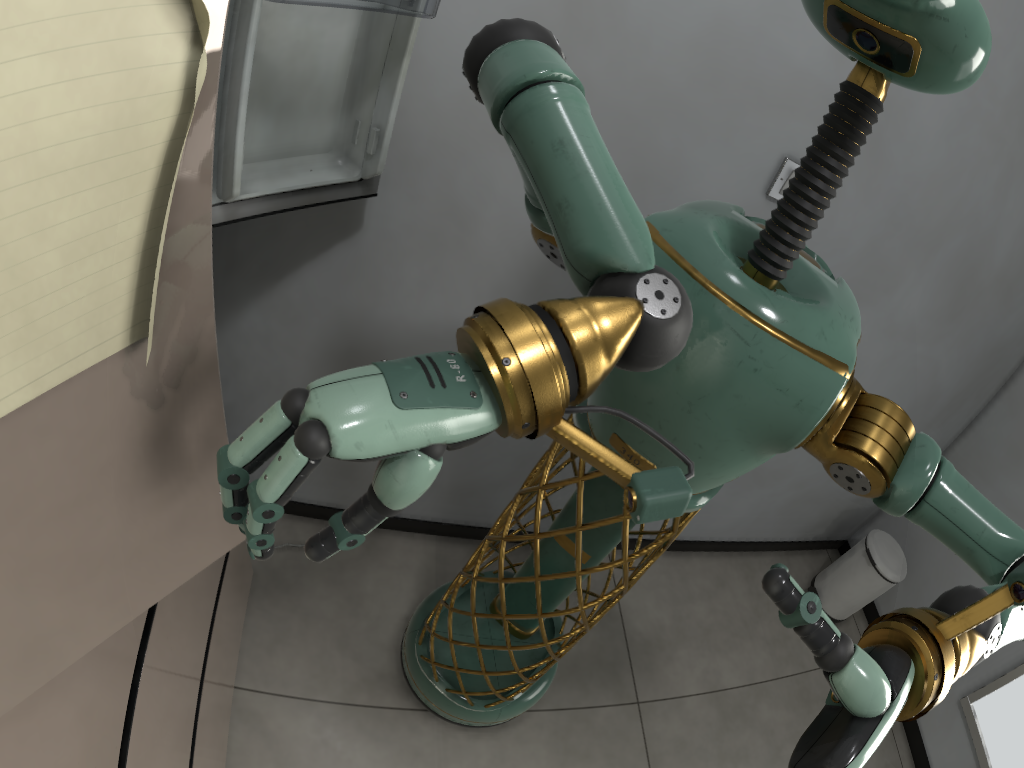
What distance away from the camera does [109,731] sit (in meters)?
0.343

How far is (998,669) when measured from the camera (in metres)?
1.075

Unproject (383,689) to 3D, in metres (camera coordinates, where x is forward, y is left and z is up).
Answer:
(1.147, 0.333, -0.791)

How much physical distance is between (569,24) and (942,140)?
84.6 cm

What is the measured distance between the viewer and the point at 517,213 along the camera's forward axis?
2.827ft

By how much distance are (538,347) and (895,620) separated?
0.778 feet

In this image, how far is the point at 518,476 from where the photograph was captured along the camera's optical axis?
4.518 ft

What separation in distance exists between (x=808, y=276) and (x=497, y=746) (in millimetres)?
1288

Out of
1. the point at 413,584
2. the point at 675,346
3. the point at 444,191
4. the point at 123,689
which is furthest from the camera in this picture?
the point at 413,584

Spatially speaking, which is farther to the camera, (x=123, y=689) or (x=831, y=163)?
(x=123, y=689)

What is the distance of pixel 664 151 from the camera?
794 mm

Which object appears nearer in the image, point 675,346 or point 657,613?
point 675,346

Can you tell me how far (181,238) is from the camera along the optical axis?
0.153 metres

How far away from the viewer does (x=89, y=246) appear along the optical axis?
0.111 meters

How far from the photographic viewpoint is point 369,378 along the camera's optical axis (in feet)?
0.631

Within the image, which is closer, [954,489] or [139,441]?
[139,441]

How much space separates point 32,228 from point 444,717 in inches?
52.58

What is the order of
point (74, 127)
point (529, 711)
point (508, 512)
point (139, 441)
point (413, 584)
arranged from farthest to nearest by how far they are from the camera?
point (413, 584)
point (529, 711)
point (508, 512)
point (139, 441)
point (74, 127)

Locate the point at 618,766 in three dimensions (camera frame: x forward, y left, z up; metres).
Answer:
(1.141, -0.296, -1.065)

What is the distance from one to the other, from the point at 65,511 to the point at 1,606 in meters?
0.068

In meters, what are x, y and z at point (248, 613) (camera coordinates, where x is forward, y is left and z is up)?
(1.165, 0.706, -0.615)

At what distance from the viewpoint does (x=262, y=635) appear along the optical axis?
44.77 inches

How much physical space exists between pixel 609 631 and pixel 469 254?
1214 mm
